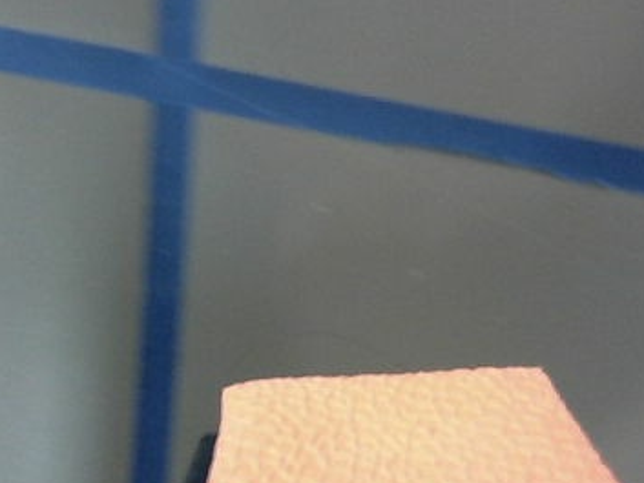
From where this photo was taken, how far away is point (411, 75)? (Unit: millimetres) about 193 mm
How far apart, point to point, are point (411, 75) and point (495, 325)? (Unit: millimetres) about 62 mm
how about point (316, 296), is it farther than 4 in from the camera yes
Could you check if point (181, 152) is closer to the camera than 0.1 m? no
